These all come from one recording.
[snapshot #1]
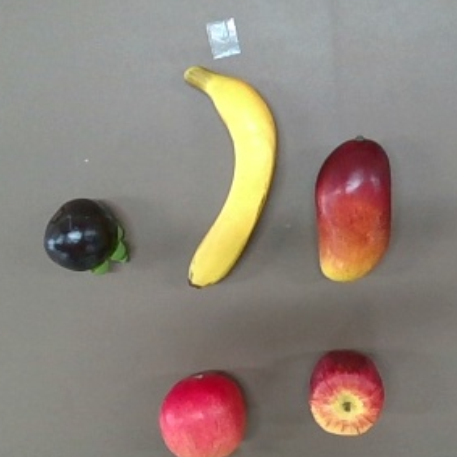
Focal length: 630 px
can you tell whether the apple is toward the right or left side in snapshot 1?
right

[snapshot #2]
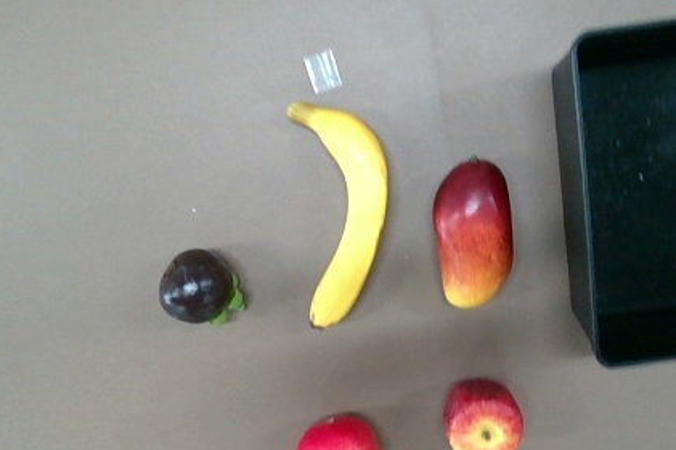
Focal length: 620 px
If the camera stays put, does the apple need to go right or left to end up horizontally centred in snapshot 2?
left

